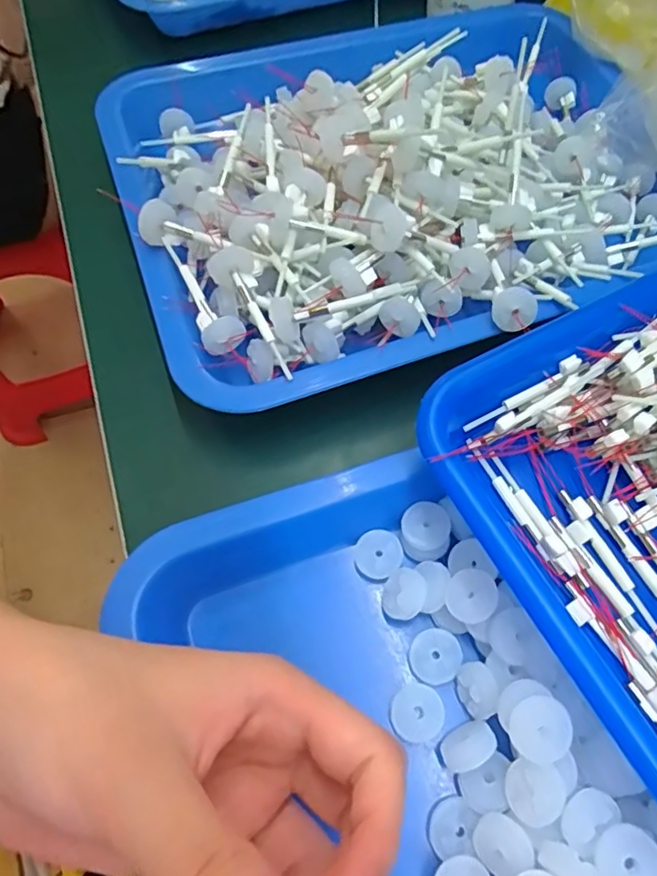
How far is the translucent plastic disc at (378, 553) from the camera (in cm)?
25.8
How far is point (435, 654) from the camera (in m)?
0.236
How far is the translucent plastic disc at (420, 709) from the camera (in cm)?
23.0
